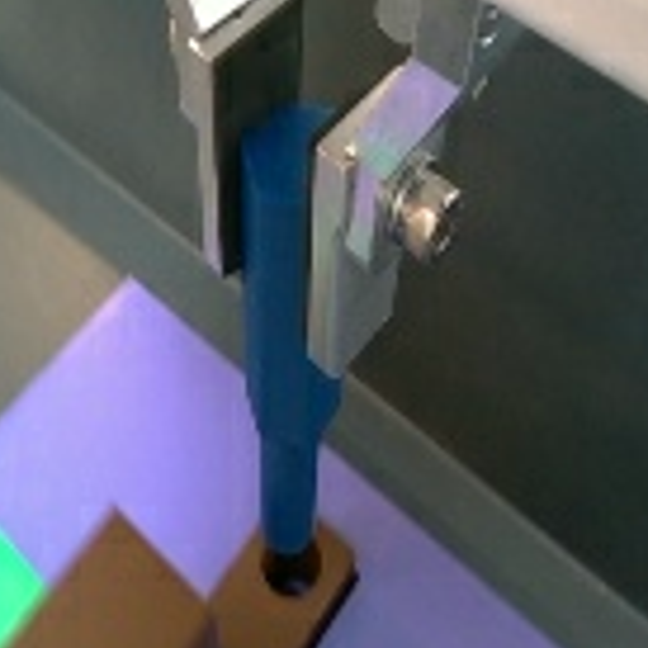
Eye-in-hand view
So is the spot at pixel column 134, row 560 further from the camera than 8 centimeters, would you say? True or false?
true

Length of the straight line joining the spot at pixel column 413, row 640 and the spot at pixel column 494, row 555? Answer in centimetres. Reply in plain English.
8.7 centimeters or so.

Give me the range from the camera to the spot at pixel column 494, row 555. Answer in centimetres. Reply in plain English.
Somewhere near 30.5 centimeters.

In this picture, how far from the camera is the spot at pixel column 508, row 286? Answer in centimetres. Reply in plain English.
About 28.9 centimeters from the camera.

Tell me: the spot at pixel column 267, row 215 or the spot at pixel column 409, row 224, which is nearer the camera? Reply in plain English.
The spot at pixel column 409, row 224 is in front.

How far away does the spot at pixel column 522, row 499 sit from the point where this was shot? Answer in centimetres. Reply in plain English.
I'd estimate 31.2 centimeters.

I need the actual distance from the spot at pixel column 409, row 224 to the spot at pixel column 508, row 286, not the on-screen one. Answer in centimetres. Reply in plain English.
I'd say 18.4 centimeters.

